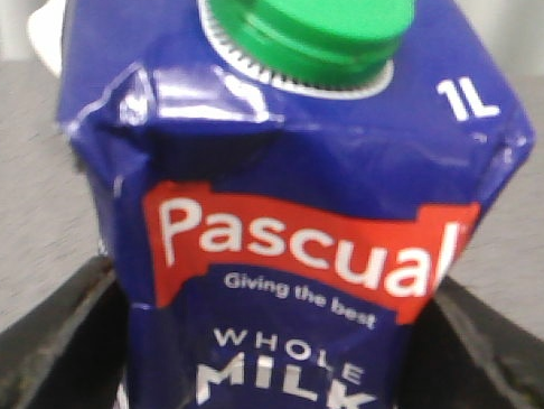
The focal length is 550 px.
**Question:** Judging from the image, how far is the surface at <368, 263> from the surface at <277, 211> (inches)?
**Answer:** About 0.7 inches

**Question:** In this picture, how far from the camera is the surface at <538, 310> (inches)?
**Answer:** About 12.6 inches

**Question:** Estimate the camera's range to the surface at <273, 238>. Give it in inches.
**Answer:** About 3.4 inches

**Question:** Judge whether the surface at <421, 169> lies more than 2.1 inches away from the camera. Yes or no?
**Answer:** Yes

